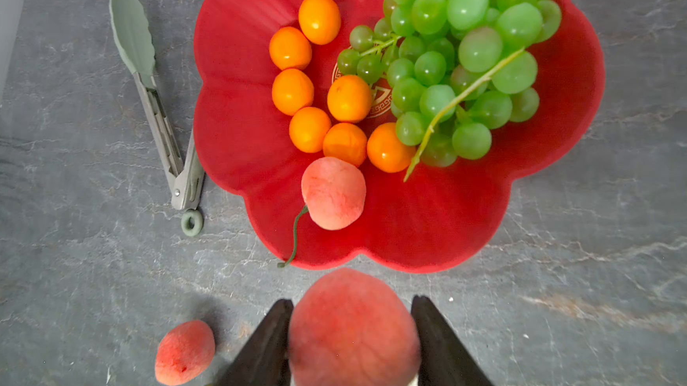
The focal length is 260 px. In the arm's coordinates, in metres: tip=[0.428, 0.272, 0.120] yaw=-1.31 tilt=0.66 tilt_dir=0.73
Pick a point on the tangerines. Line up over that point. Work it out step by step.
Tangerines: pixel (293, 90)
Where the gripper would land: (348, 311)
Offset right in the image ≈ -0.069 m
Offset up in the image ≈ 0.110 m
Image right, in the arm's axes = (cos(yaw), sin(yaw)) = (cos(-1.31), sin(-1.31)) = (0.258, -0.966)
Image up, in the arm's axes = (-sin(yaw), cos(yaw)) = (0.966, 0.258)
Move = offset right × image right + offset up × image up = -0.069 × (0.258, -0.966) + 0.110 × (0.966, 0.258) = (0.088, 0.095) m
New position = tip + move = (0.428, 0.272) + (0.088, 0.095) = (0.516, 0.367) m
Distance to move = √(0.088² + 0.095²) = 0.129 m
Lined up before moving (within 0.02 m)? 0.129 ≥ 0.02, so no
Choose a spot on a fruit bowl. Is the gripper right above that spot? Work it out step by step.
Fruit bowl: pixel (432, 236)
Where the gripper would land: (348, 311)
Offset right in the image ≈ 0.027 m
Offset up in the image ≈ 0.016 m
Image right, in the arm's axes = (cos(yaw), sin(yaw)) = (cos(-1.31), sin(-1.31)) = (0.258, -0.966)
Image up, in the arm's axes = (-sin(yaw), cos(yaw)) = (0.966, 0.258)
Move = offset right × image right + offset up × image up = 0.027 × (0.258, -0.966) + 0.016 × (0.966, 0.258) = (0.022, -0.022) m
New position = tip + move = (0.428, 0.272) + (0.022, -0.022) = (0.450, 0.250) m
Distance to move = √(0.022² + (-0.022)²) = 0.031 m
Lined up (within 0.02 m)? 0.031 ≥ 0.02, so no
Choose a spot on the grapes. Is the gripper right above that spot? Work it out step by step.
Grapes: pixel (464, 48)
Where the gripper would land: (348, 311)
Offset right in the image ≈ 0.045 m
Offset up in the image ≈ 0.100 m
Image right, in the arm's axes = (cos(yaw), sin(yaw)) = (cos(-1.31), sin(-1.31)) = (0.258, -0.966)
Image up, in the arm's axes = (-sin(yaw), cos(yaw)) = (0.966, 0.258)
Move = offset right × image right + offset up × image up = 0.045 × (0.258, -0.966) + 0.100 × (0.966, 0.258) = (0.108, -0.018) m
New position = tip + move = (0.428, 0.272) + (0.108, -0.018) = (0.536, 0.254) m
Distance to move = √(0.108² + (-0.018)²) = 0.109 m
Lined up (within 0.02 m)? 0.109 ≥ 0.02, so no
